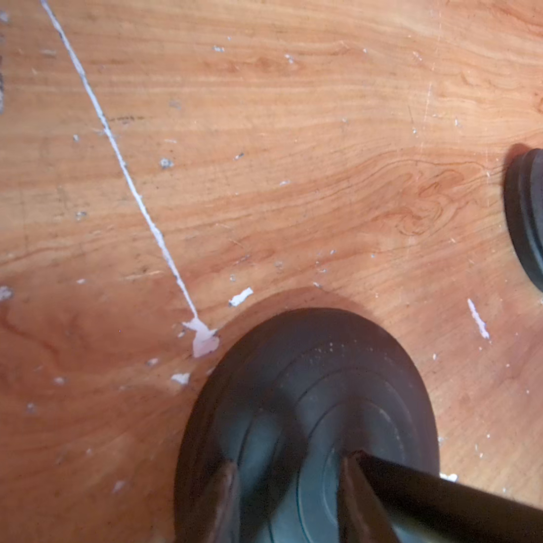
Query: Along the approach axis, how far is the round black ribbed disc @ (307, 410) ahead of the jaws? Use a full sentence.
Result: To be level with the round black ribbed disc @ (307, 410), the gripper must still advance 1.9cm.
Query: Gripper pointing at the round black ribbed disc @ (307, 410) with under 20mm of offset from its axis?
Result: yes
